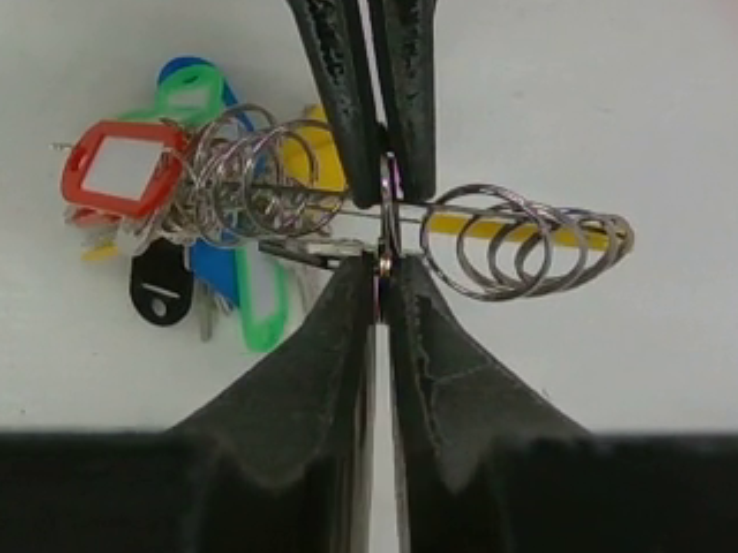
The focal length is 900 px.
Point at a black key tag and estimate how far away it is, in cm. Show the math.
Pixel: (160, 284)
Endpoints: (130, 283), (192, 283)
Span in pixels = 192 - 130 = 62 px
Physical span ≈ 1.9 cm
Distance = focal length × physical span / span in pixels = 900 × 1.9 / 62 = 27.6 cm
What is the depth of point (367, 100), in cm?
12.8
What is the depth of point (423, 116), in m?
0.131
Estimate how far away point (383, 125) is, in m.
0.135
